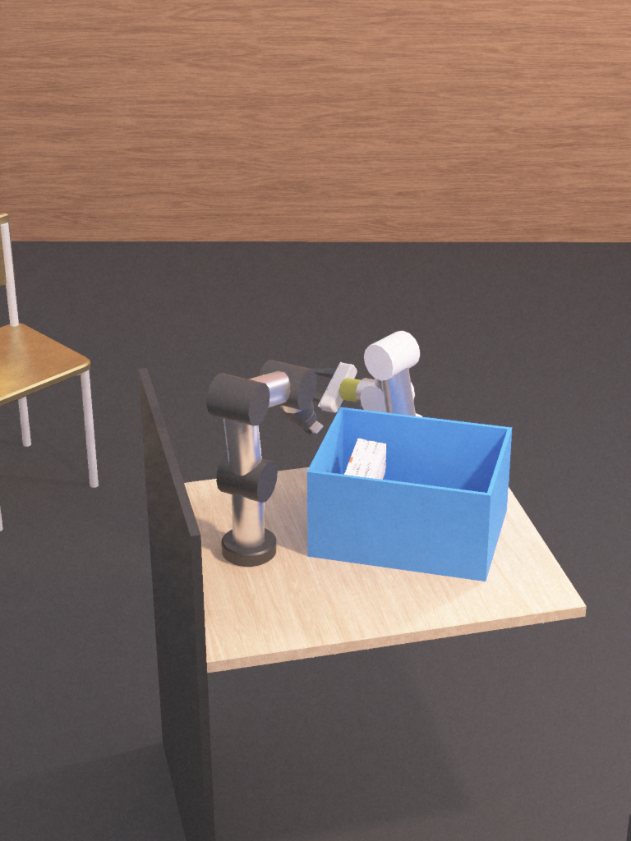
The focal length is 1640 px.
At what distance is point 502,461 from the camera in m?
3.599

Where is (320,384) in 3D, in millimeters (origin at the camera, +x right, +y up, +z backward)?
(17, 132, -6052)

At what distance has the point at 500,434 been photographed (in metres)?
3.715

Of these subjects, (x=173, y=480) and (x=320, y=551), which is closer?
(x=173, y=480)

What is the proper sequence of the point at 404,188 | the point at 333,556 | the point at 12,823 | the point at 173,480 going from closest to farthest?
the point at 173,480 → the point at 333,556 → the point at 12,823 → the point at 404,188

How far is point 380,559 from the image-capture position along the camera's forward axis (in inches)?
141.97

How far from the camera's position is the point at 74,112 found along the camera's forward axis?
6.957m

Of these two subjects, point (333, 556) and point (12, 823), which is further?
point (12, 823)

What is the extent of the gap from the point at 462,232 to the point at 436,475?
3.533 m

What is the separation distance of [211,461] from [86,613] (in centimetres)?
92.7

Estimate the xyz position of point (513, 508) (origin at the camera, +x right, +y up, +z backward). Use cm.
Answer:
(46.0, -20.6, -382.2)

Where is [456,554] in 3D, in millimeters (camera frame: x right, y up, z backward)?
(305, -290, -3550)

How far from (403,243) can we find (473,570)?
380.9cm

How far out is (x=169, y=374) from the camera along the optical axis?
6.133 meters

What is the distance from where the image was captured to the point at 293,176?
7079 mm

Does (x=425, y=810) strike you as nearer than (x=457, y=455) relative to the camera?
No

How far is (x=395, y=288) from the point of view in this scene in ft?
22.275

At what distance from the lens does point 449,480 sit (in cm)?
380.8

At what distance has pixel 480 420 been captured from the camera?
5813 mm

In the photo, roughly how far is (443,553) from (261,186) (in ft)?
12.508

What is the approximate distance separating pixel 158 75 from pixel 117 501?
2.287 meters

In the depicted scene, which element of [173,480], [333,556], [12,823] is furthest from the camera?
[12,823]

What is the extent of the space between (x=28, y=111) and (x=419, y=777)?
151.49 inches
